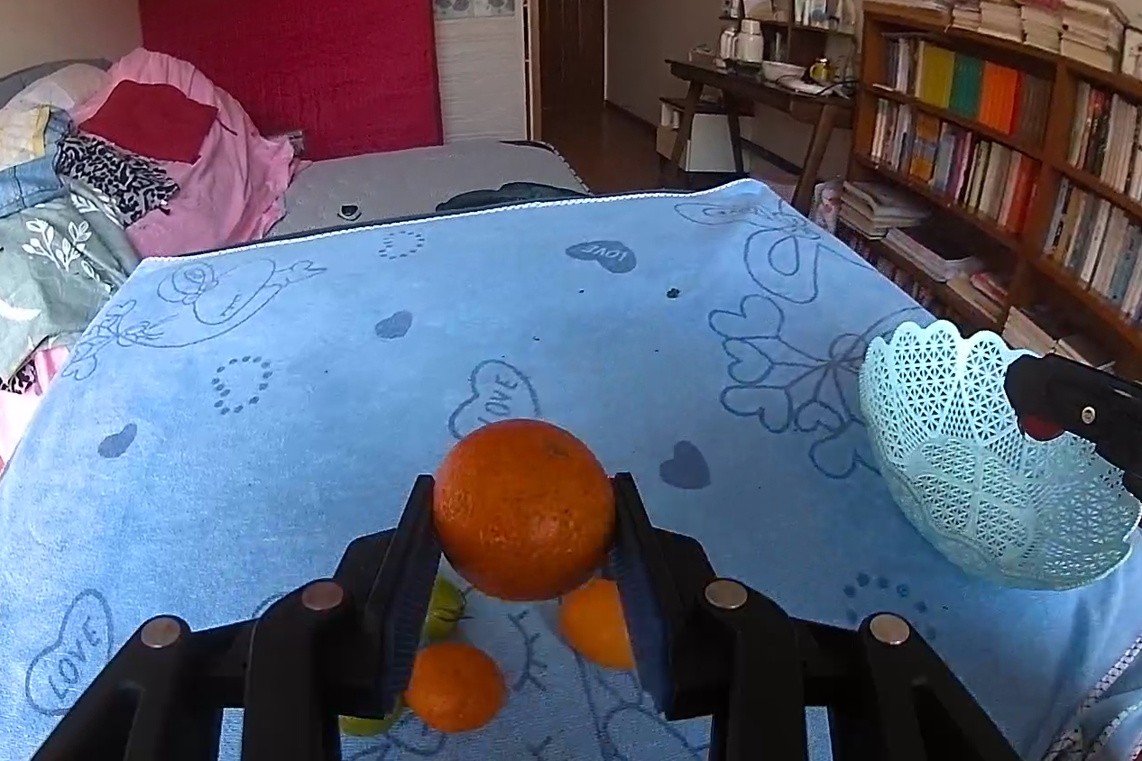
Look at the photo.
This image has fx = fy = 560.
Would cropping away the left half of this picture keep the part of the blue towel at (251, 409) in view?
no
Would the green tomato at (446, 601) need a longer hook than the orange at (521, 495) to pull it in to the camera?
yes
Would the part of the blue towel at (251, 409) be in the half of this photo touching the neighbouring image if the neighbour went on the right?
no
